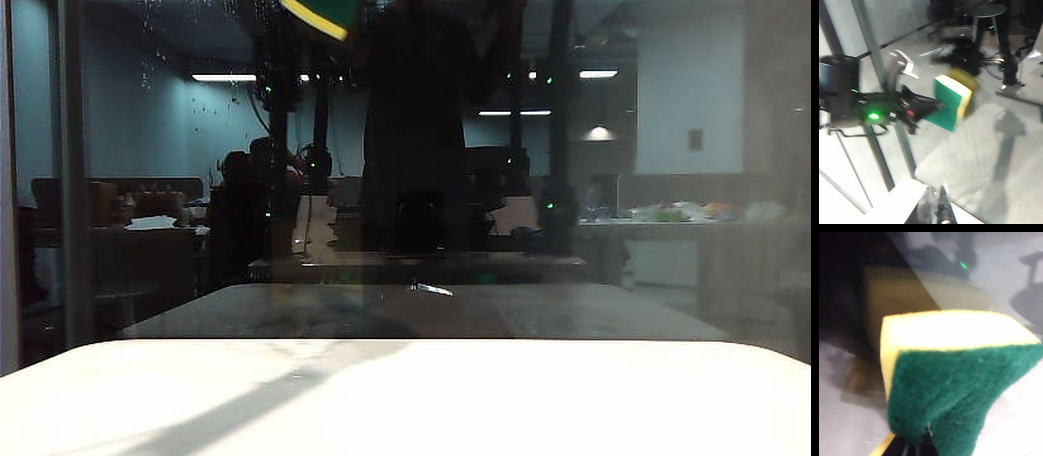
approach-axis distance from the jaw tips to the sponge at (952, 101): 34.9 cm
